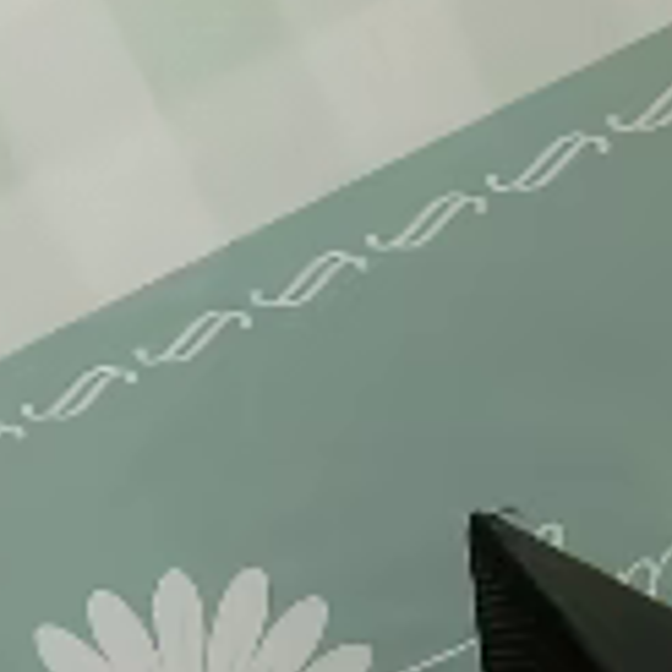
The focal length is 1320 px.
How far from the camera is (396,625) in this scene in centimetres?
37.2

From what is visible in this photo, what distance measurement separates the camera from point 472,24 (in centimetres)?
34.5

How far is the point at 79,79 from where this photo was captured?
339mm

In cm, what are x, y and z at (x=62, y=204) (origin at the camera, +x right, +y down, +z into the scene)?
(-7.2, -3.5, 34.5)

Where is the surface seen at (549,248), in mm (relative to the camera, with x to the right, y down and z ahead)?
(57, -23, 357)

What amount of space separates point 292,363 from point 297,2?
95 mm

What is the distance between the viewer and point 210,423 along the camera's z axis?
358mm

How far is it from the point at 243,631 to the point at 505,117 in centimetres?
15.9

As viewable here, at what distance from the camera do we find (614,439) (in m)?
0.37

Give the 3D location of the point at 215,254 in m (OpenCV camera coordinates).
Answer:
(-0.032, -0.022, 0.350)

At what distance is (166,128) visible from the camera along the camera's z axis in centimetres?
34.3

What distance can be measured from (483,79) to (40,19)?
0.380 feet

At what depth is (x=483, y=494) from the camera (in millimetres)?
368

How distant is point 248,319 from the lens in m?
0.35

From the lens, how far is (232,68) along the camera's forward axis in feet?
1.12

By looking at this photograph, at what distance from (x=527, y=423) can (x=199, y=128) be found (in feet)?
0.39

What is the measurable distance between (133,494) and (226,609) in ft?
0.14

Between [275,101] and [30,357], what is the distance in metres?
0.10
